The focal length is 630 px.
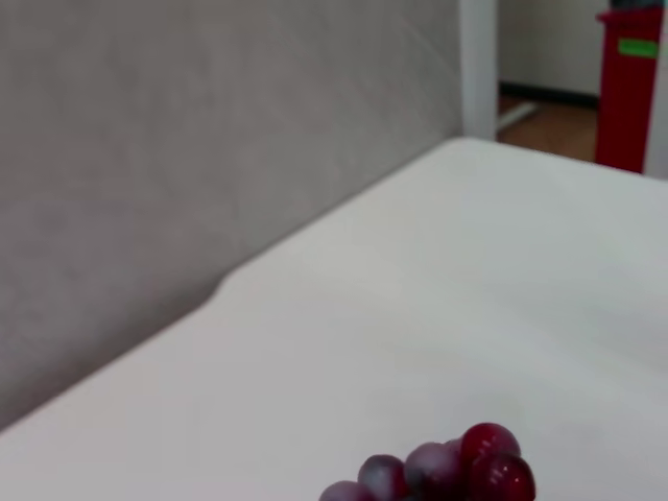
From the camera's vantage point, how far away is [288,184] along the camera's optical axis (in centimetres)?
67.9

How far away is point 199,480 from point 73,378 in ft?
0.652

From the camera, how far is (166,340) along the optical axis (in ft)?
1.939

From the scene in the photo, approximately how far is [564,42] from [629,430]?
2.371m

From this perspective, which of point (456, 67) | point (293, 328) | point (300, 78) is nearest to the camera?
point (293, 328)

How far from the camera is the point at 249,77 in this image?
60.9cm

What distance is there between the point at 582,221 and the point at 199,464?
0.429 meters

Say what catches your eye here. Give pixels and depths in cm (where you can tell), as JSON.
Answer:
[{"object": "shiny round grapes", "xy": [448, 474]}, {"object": "smooth white table", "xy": [470, 313], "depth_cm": 55.1}]

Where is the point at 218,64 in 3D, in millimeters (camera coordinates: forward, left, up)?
(583, 99, 173)

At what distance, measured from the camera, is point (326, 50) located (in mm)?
660

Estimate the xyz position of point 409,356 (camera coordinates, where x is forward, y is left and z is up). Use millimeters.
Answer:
(521, -68, -85)

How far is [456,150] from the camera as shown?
81.9 cm

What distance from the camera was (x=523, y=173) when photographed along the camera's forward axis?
2.424ft

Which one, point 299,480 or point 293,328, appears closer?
point 299,480

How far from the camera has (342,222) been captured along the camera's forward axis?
716 mm

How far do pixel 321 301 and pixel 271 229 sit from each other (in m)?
0.121

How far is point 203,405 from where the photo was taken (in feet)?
1.694

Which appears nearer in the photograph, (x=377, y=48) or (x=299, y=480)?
(x=299, y=480)
